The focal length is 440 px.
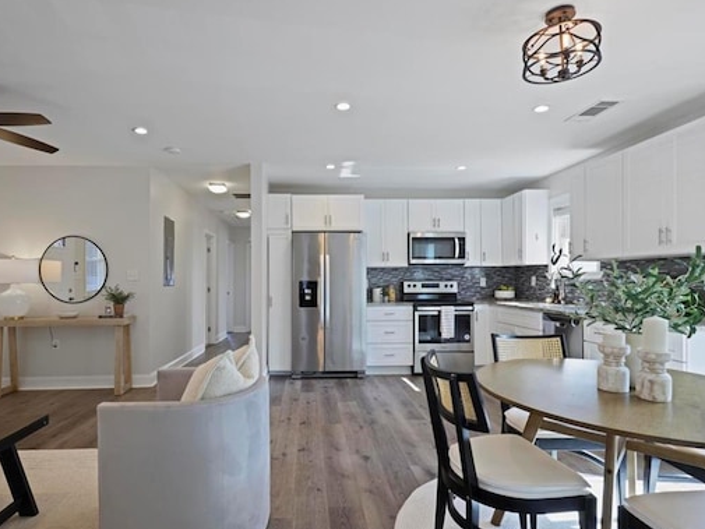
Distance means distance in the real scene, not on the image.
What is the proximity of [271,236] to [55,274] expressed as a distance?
93.5 inches

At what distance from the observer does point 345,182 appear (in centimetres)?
569

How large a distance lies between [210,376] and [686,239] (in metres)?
3.31

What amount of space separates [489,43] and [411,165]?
2482mm

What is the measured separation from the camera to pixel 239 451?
1.74m

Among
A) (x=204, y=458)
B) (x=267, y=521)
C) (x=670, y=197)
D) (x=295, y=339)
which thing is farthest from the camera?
(x=295, y=339)

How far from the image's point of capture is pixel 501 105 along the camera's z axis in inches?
126

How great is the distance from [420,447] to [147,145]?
342 cm

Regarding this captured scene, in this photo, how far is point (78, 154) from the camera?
4.08m

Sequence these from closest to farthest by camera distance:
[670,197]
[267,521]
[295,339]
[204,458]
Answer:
[204,458]
[267,521]
[670,197]
[295,339]

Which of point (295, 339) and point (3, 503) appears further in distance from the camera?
point (295, 339)

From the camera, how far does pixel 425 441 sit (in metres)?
3.17

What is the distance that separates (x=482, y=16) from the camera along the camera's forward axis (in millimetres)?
2105

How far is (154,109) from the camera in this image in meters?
3.06

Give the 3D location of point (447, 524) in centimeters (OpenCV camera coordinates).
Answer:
(45, 125, 212)

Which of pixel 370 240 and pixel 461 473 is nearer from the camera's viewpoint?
pixel 461 473

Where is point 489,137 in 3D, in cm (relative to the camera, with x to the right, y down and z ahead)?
(116, -109, 394)

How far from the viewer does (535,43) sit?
2.18 metres

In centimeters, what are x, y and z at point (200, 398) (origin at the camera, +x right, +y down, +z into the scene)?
(-63, 55, 173)

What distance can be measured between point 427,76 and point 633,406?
6.66ft

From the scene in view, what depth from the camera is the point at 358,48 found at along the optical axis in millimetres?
2342

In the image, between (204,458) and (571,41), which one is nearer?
(204,458)

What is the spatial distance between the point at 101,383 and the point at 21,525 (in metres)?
2.79
